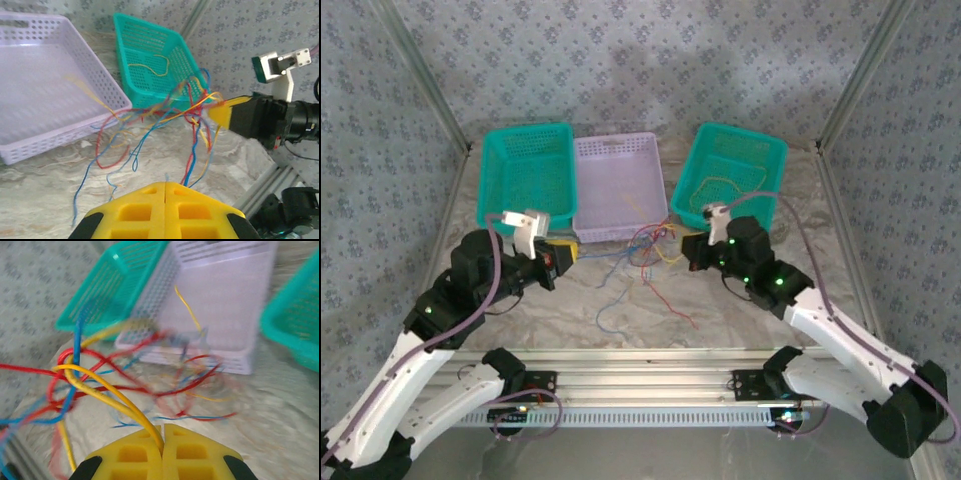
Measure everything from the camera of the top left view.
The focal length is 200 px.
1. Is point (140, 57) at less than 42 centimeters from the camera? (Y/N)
N
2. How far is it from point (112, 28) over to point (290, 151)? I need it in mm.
about 806 millimeters
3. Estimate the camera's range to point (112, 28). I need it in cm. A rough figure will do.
about 71 centimeters
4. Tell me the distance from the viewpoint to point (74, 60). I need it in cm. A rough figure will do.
about 55 centimeters
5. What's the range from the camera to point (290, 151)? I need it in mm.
about 729 millimeters
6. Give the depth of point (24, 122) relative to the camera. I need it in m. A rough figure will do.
about 0.39 meters
